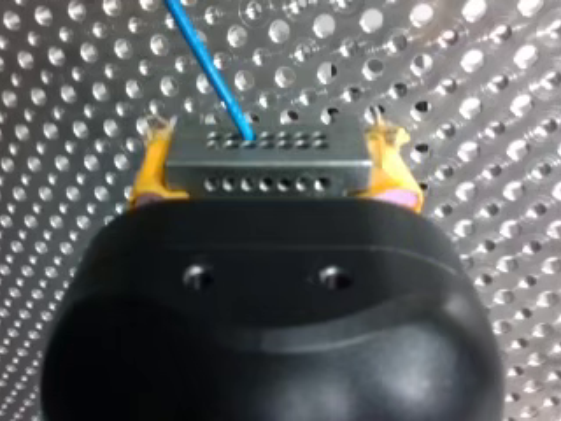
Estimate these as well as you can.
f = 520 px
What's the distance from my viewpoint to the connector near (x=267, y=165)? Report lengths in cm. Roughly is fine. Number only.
12
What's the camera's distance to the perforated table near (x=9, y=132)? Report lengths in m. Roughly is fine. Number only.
0.30
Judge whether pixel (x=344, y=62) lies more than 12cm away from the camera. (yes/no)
Yes.
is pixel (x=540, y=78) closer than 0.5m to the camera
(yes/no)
Yes.
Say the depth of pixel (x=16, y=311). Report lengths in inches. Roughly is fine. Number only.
15
